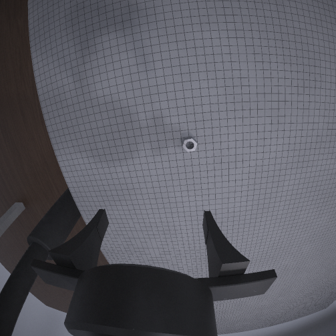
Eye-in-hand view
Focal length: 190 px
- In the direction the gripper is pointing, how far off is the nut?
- 117 millimeters.
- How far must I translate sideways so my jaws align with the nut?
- Right 35 millimeters.
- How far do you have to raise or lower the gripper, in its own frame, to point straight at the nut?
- Up 7 millimeters.
